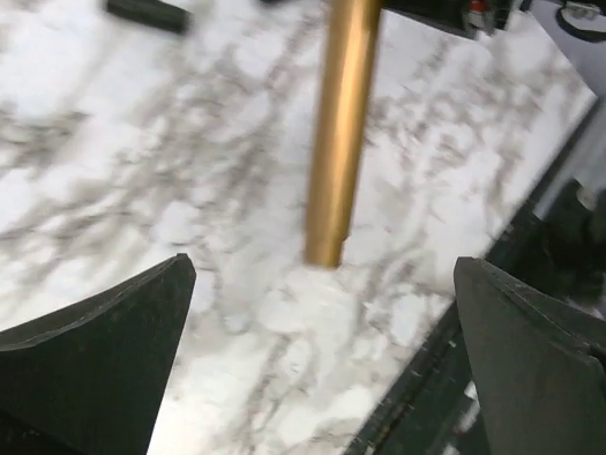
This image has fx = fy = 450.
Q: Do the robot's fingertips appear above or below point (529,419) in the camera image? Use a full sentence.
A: The robot's fingertips appear above point (529,419) in the camera image.
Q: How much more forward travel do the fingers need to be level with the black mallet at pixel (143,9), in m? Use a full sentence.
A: Along where the gripper points, the separation between its tips and the black mallet at pixel (143,9) is 0.317 meters.
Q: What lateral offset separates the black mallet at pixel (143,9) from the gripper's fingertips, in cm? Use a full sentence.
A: The lateral shift required before the jaws line up with the black mallet at pixel (143,9) is 17.5 centimeters left.
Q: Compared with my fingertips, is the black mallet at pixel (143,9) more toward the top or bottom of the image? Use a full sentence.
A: The black mallet at pixel (143,9) is closer to the top edge than the fingertips.
